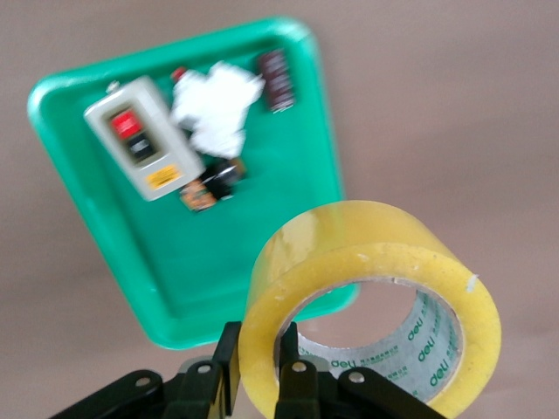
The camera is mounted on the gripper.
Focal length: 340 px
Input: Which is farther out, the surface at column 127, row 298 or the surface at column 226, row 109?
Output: the surface at column 127, row 298
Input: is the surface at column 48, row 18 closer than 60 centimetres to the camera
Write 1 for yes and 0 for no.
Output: 1
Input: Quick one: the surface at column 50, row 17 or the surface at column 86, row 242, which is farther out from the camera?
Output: the surface at column 86, row 242
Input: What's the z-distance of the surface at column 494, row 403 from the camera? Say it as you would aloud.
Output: fifty-eight centimetres
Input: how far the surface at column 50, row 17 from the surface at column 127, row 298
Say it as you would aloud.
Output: twenty-eight centimetres
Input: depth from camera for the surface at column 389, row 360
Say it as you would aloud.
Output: eighteen centimetres
